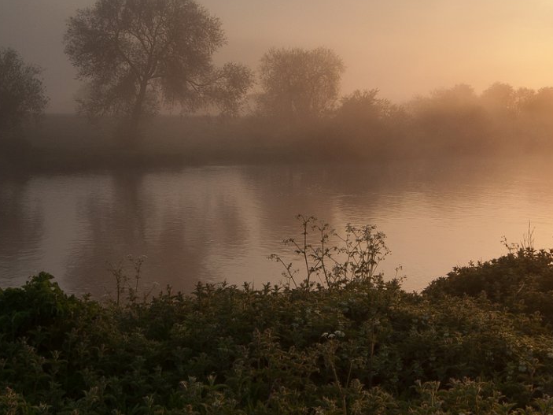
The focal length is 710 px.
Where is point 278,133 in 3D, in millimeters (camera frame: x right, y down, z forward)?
(127, -5151, 48098)

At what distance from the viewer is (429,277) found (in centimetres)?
1417

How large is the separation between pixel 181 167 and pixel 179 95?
6.22 meters

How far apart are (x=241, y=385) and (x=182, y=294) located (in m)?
3.09

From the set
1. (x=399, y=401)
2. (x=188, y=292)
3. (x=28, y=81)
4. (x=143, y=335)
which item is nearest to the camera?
(x=399, y=401)

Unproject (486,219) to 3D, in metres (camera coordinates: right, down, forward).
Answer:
(6.22, 0.31, 20.82)

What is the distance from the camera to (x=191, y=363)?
22.9ft

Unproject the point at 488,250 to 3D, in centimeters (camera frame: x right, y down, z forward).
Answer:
(499, 98, 1658)

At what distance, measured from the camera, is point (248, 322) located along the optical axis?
808 cm

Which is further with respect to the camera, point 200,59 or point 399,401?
point 200,59

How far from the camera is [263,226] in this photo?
66.7ft

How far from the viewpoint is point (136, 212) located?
23.6 metres

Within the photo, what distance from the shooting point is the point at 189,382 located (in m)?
6.05

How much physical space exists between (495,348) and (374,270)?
6.19m

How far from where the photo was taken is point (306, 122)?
163ft

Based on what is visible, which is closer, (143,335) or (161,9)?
(143,335)

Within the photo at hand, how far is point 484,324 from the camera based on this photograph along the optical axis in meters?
8.18

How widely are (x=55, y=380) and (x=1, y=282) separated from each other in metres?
7.58

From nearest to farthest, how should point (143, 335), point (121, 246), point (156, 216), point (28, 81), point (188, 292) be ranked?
1. point (143, 335)
2. point (188, 292)
3. point (121, 246)
4. point (156, 216)
5. point (28, 81)

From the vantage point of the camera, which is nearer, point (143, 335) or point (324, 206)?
point (143, 335)

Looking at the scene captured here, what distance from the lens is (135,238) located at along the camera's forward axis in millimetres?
18916

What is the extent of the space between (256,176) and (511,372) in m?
28.3

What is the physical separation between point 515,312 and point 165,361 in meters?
4.87
